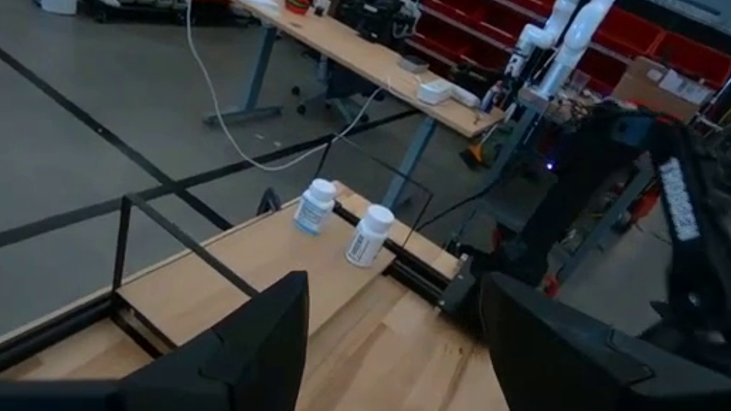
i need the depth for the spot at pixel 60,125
90.0 inches
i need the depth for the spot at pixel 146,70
126.3 inches
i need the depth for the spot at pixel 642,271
139.0 inches
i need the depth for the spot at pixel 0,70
97.6 inches
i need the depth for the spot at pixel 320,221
29.3 inches
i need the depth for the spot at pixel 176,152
98.4 inches
